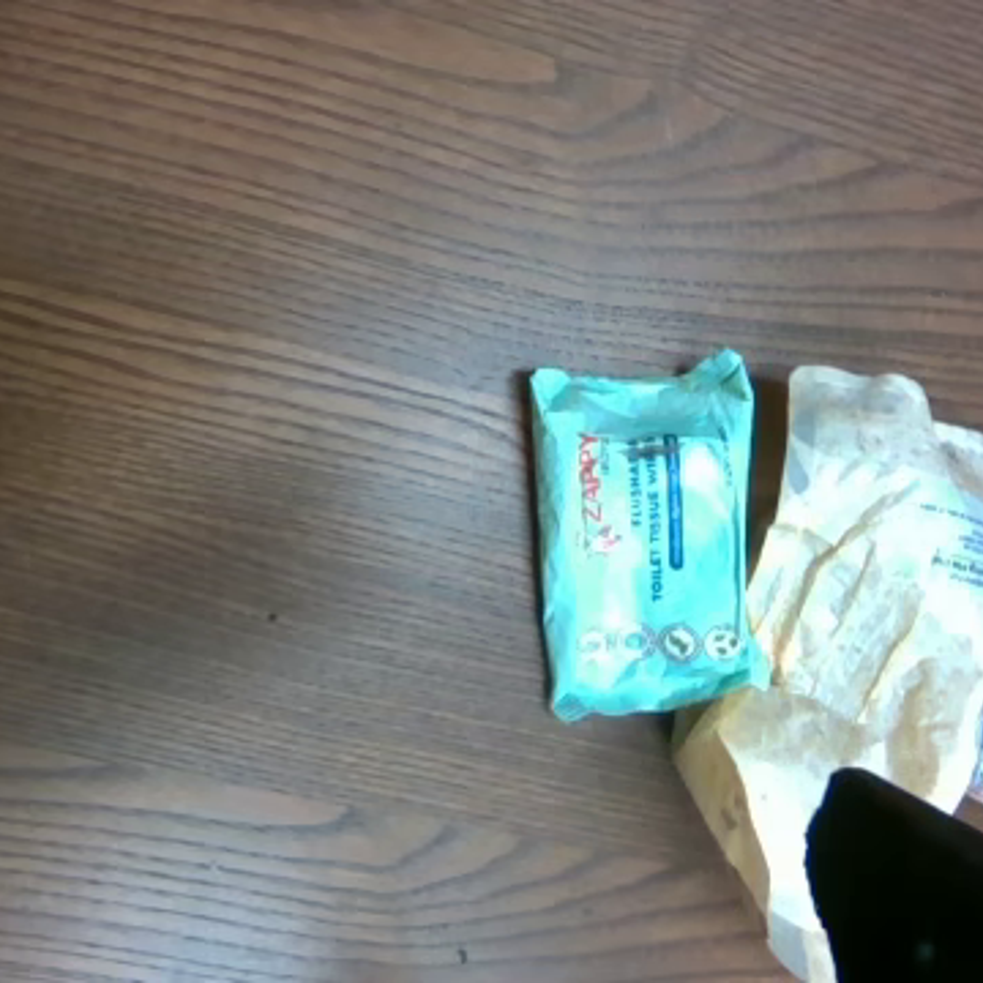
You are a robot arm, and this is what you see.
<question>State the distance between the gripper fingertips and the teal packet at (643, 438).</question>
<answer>9.2 inches.</answer>
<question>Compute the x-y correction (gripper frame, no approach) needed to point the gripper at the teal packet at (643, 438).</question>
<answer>Right by 3.5 inches / down by 1.8 inches.</answer>
